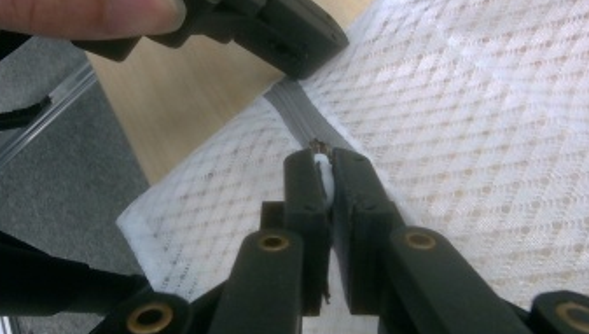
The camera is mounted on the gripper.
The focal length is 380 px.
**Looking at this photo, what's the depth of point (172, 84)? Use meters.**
0.182 meters.

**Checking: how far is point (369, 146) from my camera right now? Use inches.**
5.5 inches.

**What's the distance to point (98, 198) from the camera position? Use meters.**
1.005 meters.

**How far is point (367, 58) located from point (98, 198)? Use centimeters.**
102.8 centimeters.

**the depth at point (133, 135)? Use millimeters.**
183 millimeters.

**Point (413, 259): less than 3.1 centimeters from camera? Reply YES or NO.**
NO.

